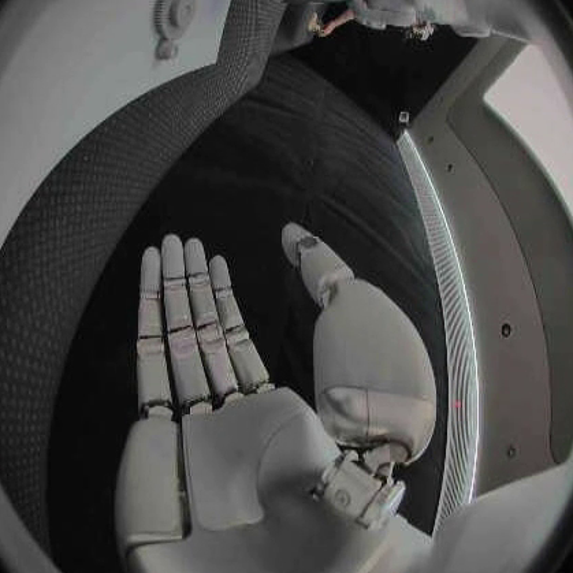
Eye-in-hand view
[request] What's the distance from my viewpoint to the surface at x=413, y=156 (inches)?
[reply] 76.3
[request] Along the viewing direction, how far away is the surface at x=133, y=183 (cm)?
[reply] 17.8
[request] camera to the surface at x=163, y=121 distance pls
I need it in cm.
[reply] 18.1
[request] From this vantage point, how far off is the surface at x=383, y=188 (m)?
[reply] 1.335
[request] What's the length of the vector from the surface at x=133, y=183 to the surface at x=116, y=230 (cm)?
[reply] 5.6
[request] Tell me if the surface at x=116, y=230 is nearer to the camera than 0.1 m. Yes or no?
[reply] No.
